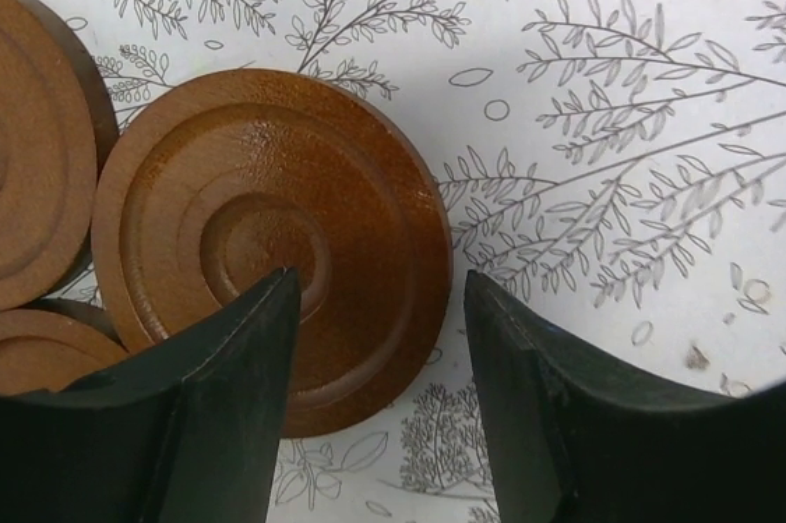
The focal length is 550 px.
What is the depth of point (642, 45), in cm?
13.6
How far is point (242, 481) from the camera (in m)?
0.09
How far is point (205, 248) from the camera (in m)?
0.16
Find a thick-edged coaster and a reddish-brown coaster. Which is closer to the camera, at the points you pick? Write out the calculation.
Thick-edged coaster: pixel (14, 352), depth ≈ 18.6 cm
Reddish-brown coaster: pixel (250, 173), depth ≈ 15.5 cm
Depths: 15.5 < 18.6
Closer: reddish-brown coaster
